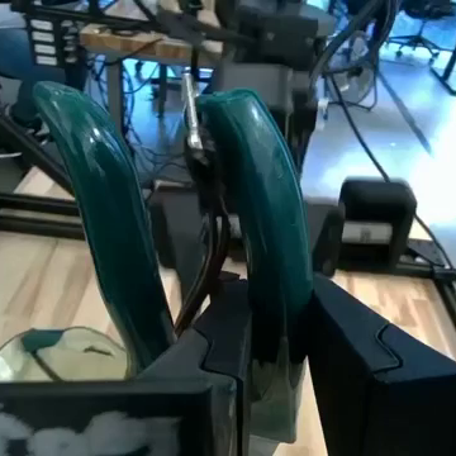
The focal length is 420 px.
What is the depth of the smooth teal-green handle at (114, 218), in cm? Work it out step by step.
Real size ~ 1.2 cm
Opposite edges: (84, 229), (145, 208)
Apparent size = sqrt((145 - 84)**2 + (229 - 208)**2) = 65 px
Distance = focal length * real size / apparent size = 420 * 1.2 / 65 = 7.8 cm
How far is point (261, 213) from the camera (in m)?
0.081
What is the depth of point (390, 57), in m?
4.553
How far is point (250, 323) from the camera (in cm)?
7.8
